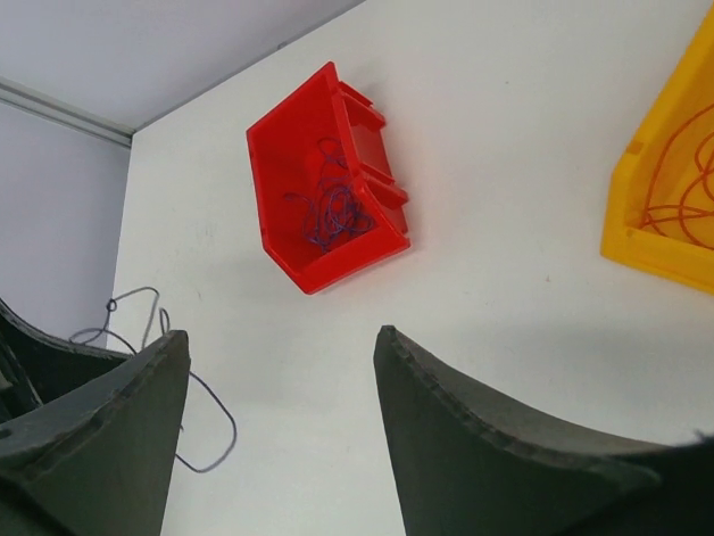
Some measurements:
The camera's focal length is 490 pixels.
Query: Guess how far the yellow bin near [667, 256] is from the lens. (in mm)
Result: 277 millimeters.
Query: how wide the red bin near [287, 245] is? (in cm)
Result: Close to 13.1 centimeters.
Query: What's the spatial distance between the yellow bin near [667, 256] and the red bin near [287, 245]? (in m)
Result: My estimate is 0.296 meters.
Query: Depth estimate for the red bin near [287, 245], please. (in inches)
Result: The red bin near [287, 245] sits about 18.8 inches away.
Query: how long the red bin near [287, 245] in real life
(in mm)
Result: My estimate is 185 millimeters.
